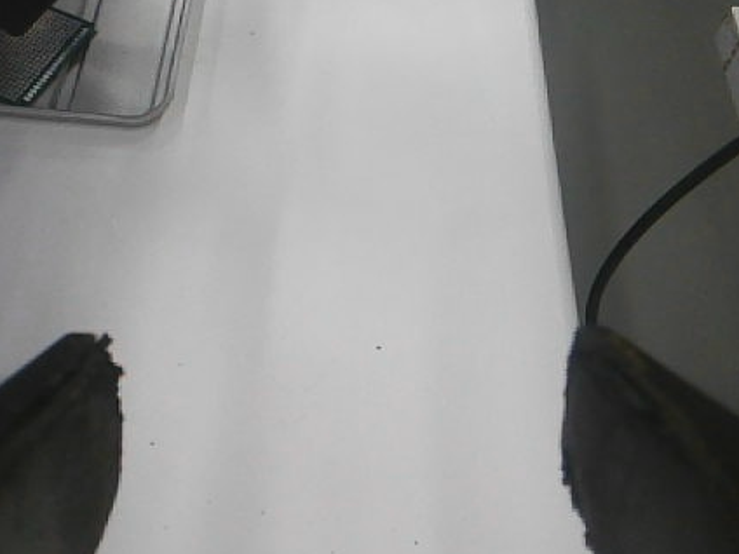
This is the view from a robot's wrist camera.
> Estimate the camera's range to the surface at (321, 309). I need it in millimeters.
352 mm
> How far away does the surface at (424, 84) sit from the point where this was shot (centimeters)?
41.6 cm
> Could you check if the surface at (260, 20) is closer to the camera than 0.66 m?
yes
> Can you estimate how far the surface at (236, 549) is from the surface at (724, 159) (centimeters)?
24.6 cm
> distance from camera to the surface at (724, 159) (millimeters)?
359 mm
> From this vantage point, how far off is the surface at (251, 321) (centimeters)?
34.7 cm
